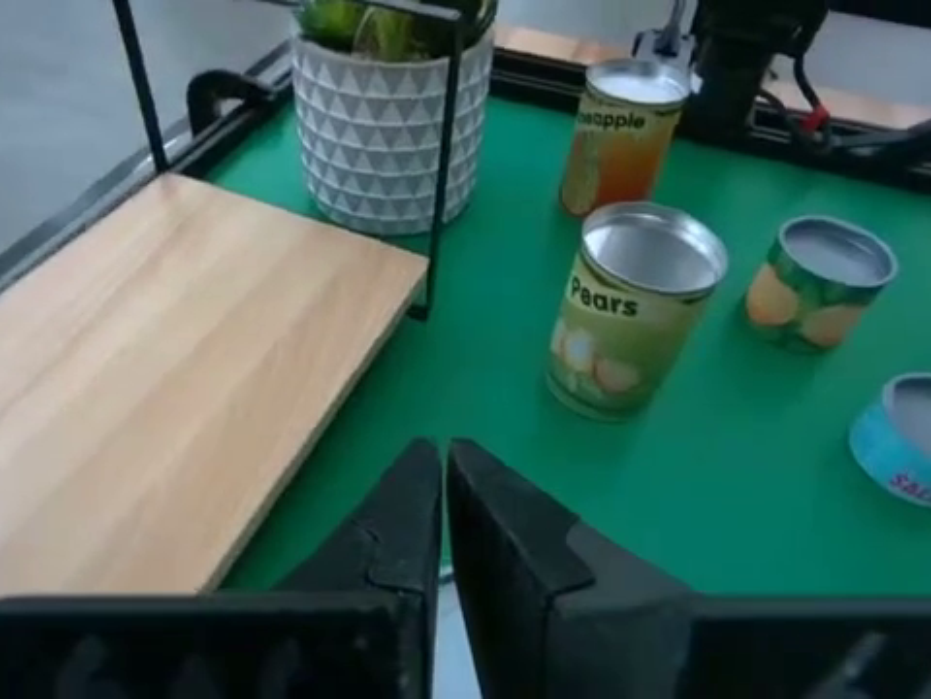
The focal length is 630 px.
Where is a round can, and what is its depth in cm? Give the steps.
Pixel: (926, 433)
Opposite edges: (925, 373), (925, 505)
Span in the image = 505 - 373 = 132 px
Physical span ≈ 7.1 cm
Distance = focal length · physical span / span in the image = 630 · 7.1 / 132 = 33.9 cm
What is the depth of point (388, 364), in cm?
37.4
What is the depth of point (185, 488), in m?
0.265
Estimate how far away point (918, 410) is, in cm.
32.7
